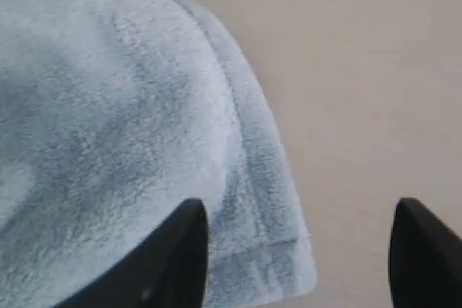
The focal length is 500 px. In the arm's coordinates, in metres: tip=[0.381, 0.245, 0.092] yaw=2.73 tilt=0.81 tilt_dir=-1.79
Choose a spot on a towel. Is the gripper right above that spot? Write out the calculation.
Towel: at (103, 112)
Where the gripper would land: (342, 278)
Gap right in the image ~ -0.109 m
Gap up in the image ~ 0.073 m
Image right, in the arm's axes = (cos(yaw), sin(yaw)) = (cos(2.73), sin(2.73)) = (-0.916, 0.400)
Image up, in the arm's axes = (-sin(yaw), cos(yaw)) = (-0.400, -0.916)
Move = gap right * image right + gap up * image up = -0.109 * (-0.916, 0.400) + 0.073 * (-0.400, -0.916) = (0.071, -0.110) m
New position = tip + move = (0.381, 0.245) + (0.071, -0.110) = (0.452, 0.135) m
Distance to move = sqrt(0.071**2 + (-0.110)**2) = 0.131 m
Lined up (within 0.02 m)? 0.131 >= 0.02, so no
